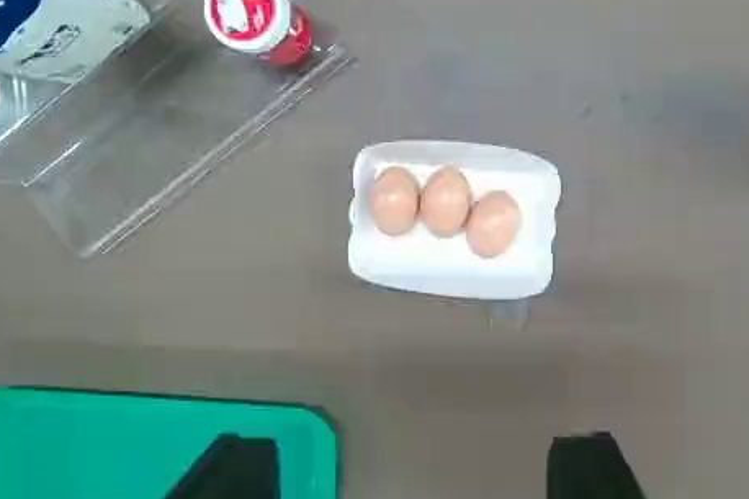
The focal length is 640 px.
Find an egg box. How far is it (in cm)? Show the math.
Location: (414, 260)
Opposite edges: (350, 208), (555, 229)
Apparent span = sqrt((555 - 350)**2 + (229 - 208)**2) = 206 px
Actual span ~ 17.7 cm
Distance = focal length * actual span / apparent span = 640 * 17.7 / 206 = 55.0 cm
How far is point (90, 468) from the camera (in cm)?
59.6
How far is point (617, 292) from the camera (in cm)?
56.7
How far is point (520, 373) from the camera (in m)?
0.578
